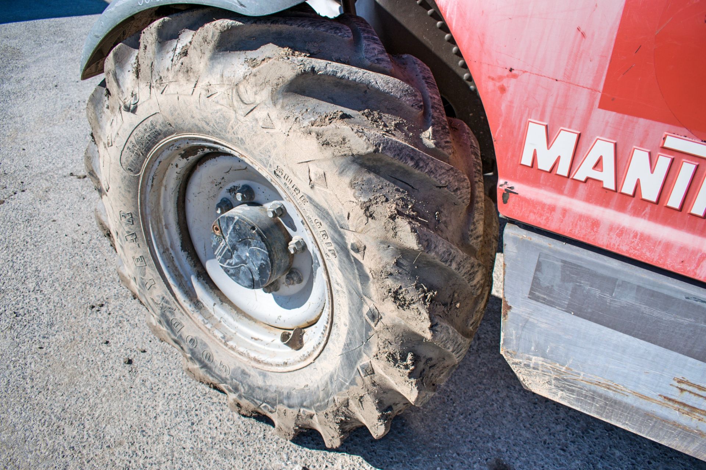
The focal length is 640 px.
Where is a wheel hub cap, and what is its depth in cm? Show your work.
Pixel: (251, 246)
Endpoints: (226, 212), (276, 278)
Apparent span = sqrt((276 - 226)^2 + (278 - 212)^2) = 83 px
Actual span: about 20.1 cm
Distance from the camera = focal length * actual span / apparent span = 640 * 20.1 / 83 = 155.0 cm
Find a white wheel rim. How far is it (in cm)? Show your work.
Pixel: (204, 270)
Endpoints: (157, 145), (303, 365)
Apparent span = sqrt((303 - 157)^2 + (365 - 145)^2) = 264 px
Actual span: about 69.0 cm
Distance from the camera = focal length * actual span / apparent span = 640 * 69.0 / 264 = 167.3 cm
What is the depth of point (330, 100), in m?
1.270
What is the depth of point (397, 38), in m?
1.571
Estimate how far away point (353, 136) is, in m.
1.213
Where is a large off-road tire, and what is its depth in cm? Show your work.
Pixel: (325, 181)
Endpoints: (156, 22), (435, 389)
Apparent span = sqrt((435 - 156)^2 + (389 - 22)^2) = 461 px
Actual span: about 96.7 cm
Distance from the camera = focal length * actual span / apparent span = 640 * 96.7 / 461 = 134.2 cm
